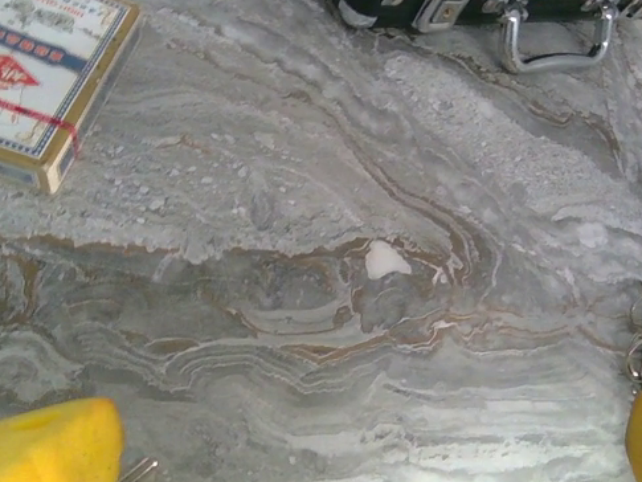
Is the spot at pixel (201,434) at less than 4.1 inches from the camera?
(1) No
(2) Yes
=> (1) No
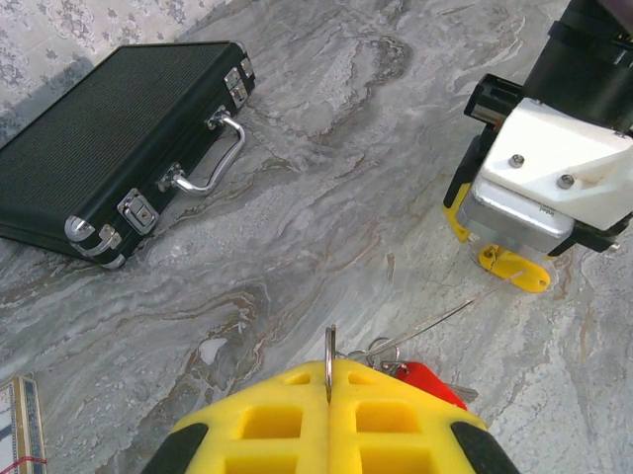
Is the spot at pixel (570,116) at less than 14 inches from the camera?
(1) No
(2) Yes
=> (2) Yes
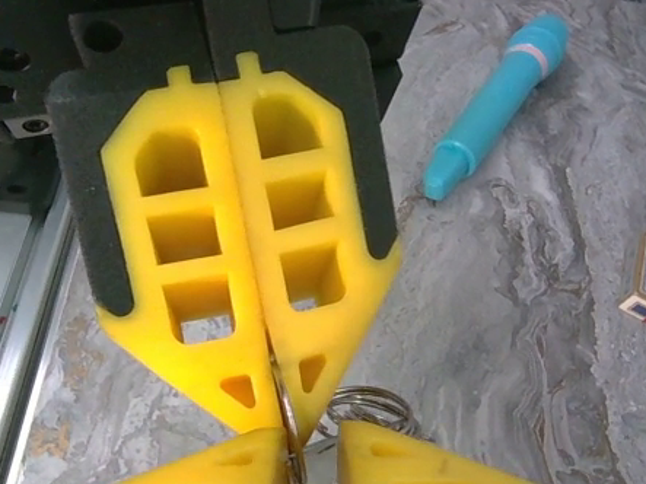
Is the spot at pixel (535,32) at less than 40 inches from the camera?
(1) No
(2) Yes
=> (2) Yes
